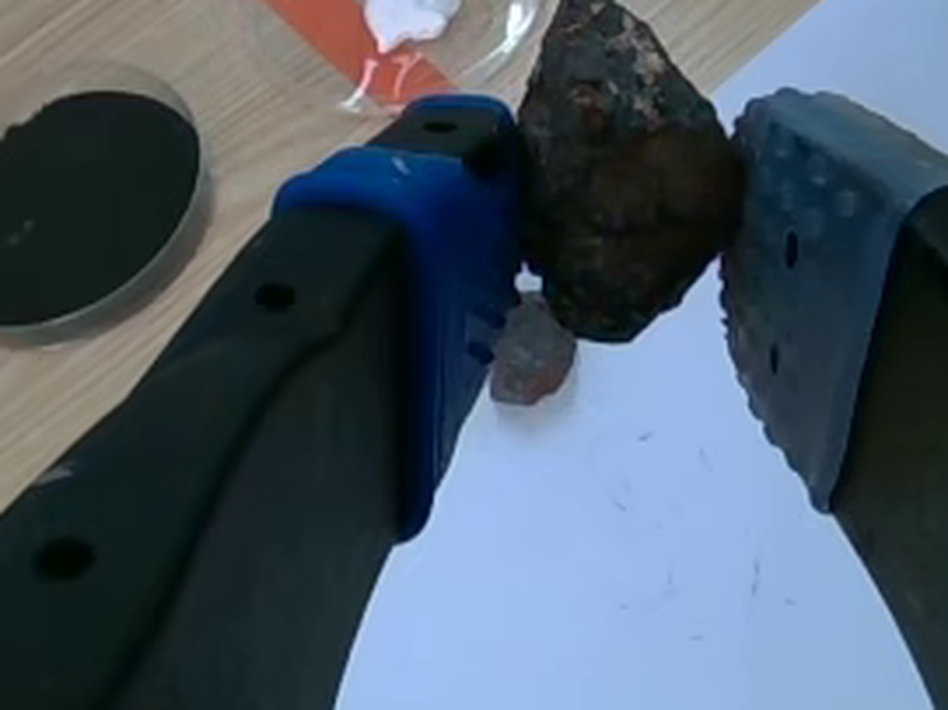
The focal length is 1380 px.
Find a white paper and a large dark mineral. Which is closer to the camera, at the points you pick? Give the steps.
White paper: at (634, 687), depth ~ 29.2 cm
Large dark mineral: at (634, 180), depth ~ 13.0 cm
Comparison: 13.0 < 29.2
Closer to the camera: large dark mineral
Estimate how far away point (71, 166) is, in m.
0.392
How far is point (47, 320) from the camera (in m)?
0.362
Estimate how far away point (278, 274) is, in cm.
10.6
